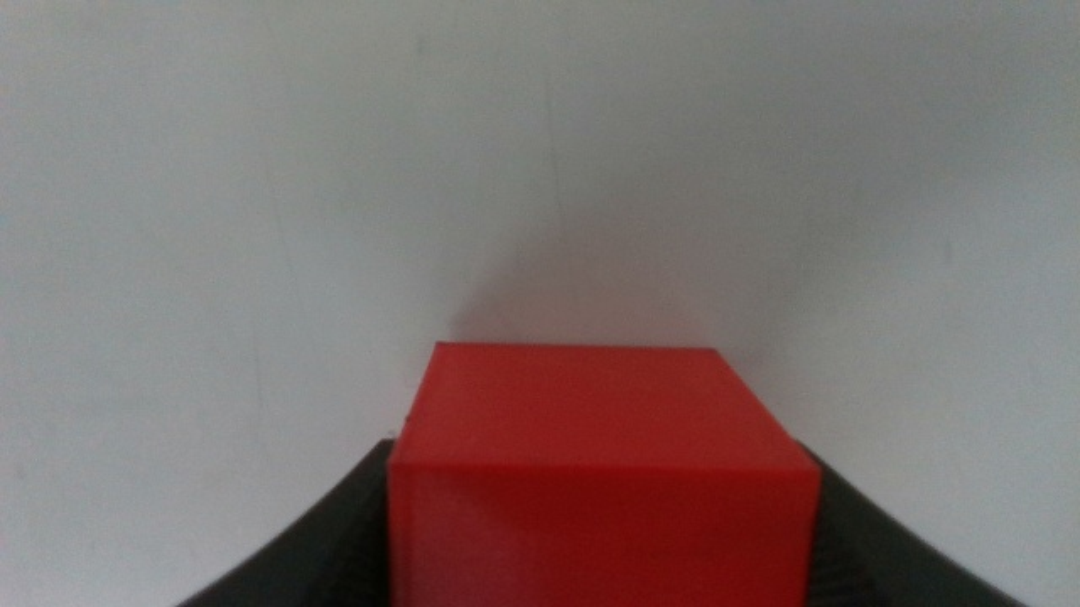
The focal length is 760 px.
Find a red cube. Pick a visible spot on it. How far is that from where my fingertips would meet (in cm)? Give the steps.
Where the fingertips would meet: at (582, 505), depth ≈ 11.9 cm
Red cube: at (604, 483), depth ≈ 9.5 cm
Forward = object depth - fingertip depth = 9.5 - 11.9 = -2.4 cm
Right of the fingertips ≈ 0.1 cm
Down from the fingertips ≈ -0.9 cm
Total distance = √(forward² + right² + down²) = √((-2.4)² + 0.1² + (-0.9)²) = 2.6 cm
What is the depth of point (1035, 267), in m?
0.134
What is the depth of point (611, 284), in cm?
13.5
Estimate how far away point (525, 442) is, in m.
0.101
